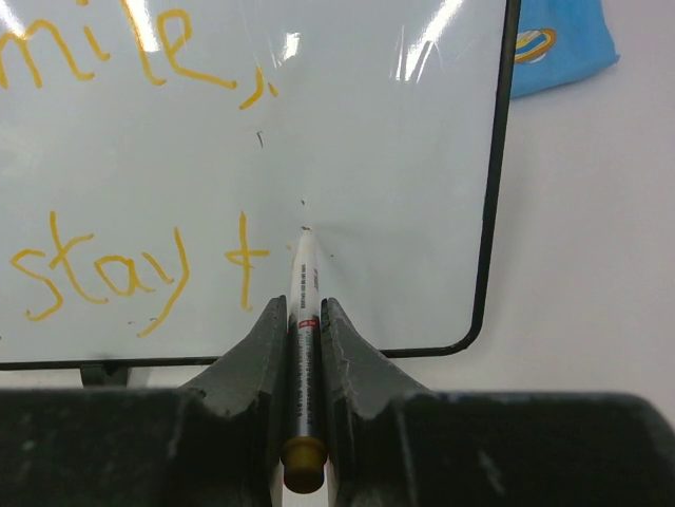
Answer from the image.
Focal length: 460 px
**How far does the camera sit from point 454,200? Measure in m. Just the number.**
0.23

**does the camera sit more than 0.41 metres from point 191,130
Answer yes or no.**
No

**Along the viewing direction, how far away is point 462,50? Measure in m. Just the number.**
0.20

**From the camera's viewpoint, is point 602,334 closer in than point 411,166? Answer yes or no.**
No

